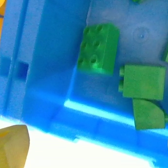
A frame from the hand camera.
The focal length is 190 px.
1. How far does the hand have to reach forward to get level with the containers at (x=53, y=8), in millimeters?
About 58 mm.
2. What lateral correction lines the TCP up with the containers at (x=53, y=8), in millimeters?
30 mm left.
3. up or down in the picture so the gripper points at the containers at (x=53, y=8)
Up.
